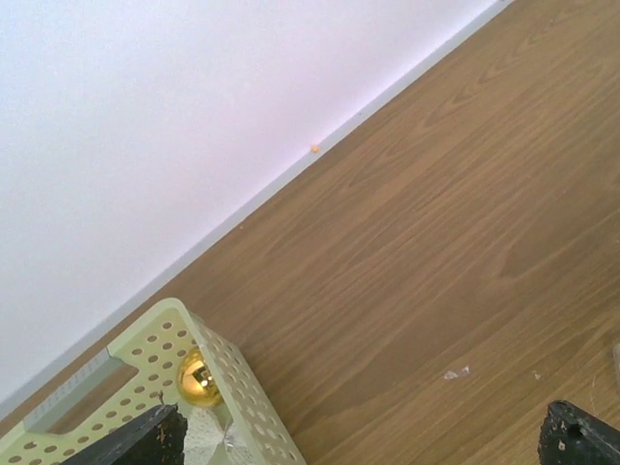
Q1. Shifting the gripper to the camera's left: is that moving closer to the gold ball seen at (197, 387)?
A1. yes

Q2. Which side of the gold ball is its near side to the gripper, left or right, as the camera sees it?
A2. right

